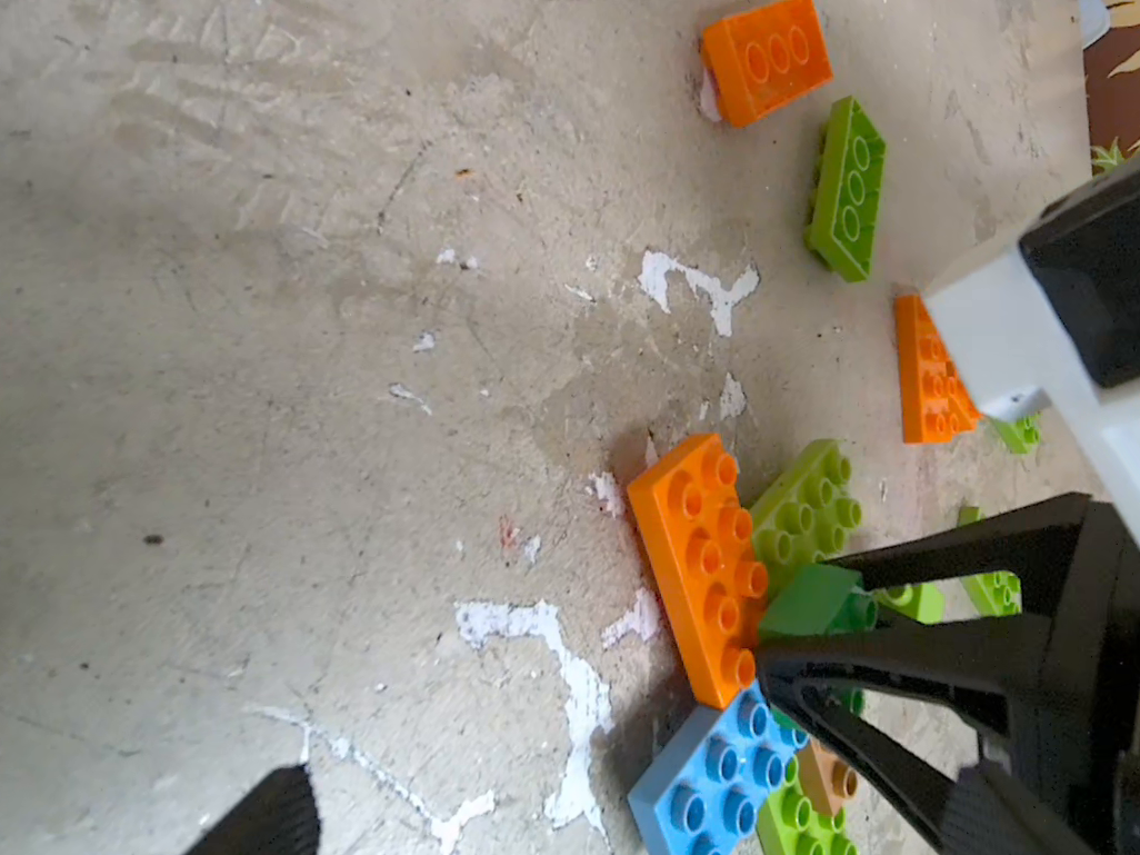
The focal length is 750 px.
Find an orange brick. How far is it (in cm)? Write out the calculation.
Position in the image: (692, 525)
Edges: (673, 452), (748, 685)
Span in pixels = √((748 - 673)² + (685 - 452)²) = 245 px
Real span ≈ 6.5 cm
Depth = focal length × real span / span in pixels = 750 × 6.5 / 245 = 19.9 cm
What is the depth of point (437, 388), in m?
0.17
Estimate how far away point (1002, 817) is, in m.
0.08
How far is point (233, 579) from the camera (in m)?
0.14
